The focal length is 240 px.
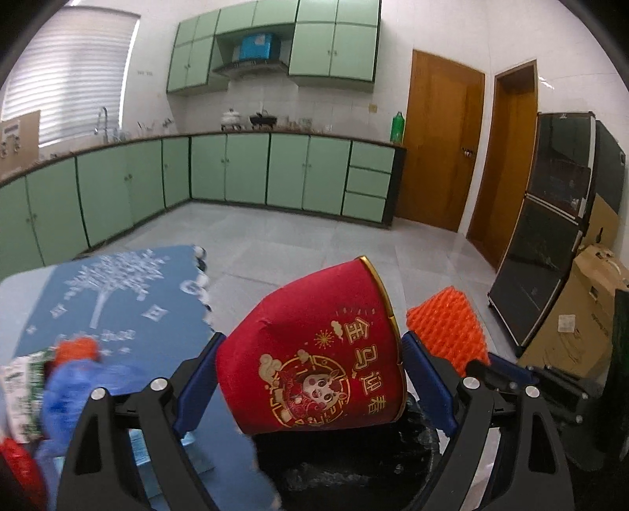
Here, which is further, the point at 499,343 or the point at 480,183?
the point at 480,183

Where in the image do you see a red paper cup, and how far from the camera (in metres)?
[315, 354], 0.095 metres

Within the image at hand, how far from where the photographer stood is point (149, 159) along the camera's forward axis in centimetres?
156.4

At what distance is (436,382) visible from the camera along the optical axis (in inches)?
2.88

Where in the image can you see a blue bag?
[79,389]

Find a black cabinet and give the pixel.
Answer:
[550, 220]

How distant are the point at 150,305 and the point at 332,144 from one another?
1.942m

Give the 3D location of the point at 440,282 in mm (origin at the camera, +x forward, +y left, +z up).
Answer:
(1385, -801, -96)

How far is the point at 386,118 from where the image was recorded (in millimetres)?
2041

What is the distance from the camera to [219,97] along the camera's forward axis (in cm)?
217.8

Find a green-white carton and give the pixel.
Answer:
(24, 393)

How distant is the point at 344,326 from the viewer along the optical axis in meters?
0.098

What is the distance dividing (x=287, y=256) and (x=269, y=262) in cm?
13.0

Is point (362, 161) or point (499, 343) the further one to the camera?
point (362, 161)

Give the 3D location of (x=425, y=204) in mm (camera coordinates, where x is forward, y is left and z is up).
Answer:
(2378, -1204, 694)

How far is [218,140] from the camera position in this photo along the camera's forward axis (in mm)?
1967

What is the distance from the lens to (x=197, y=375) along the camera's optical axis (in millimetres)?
80

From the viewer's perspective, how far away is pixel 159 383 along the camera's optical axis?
66 millimetres

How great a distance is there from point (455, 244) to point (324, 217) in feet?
4.258

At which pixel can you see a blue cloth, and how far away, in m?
(118, 307), 0.237 m

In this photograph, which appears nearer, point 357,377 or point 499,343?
point 357,377

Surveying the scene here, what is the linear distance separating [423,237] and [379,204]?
0.526m
